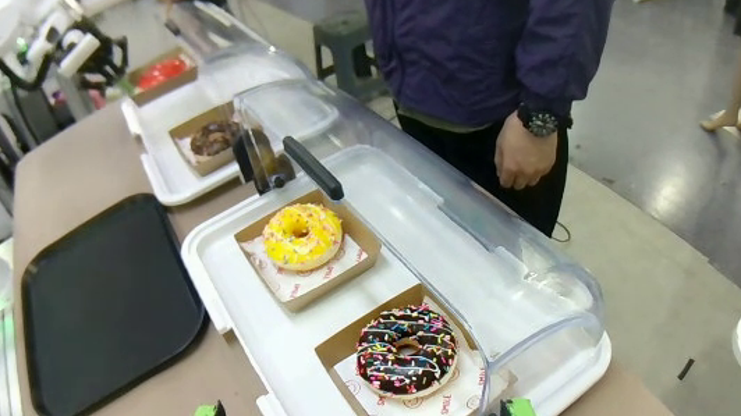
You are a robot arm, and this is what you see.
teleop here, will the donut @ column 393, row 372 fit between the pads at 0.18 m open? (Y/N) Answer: Y.
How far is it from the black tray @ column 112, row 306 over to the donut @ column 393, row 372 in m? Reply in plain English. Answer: Taking depth into account, the black tray @ column 112, row 306 and the donut @ column 393, row 372 are 0.399 m apart.
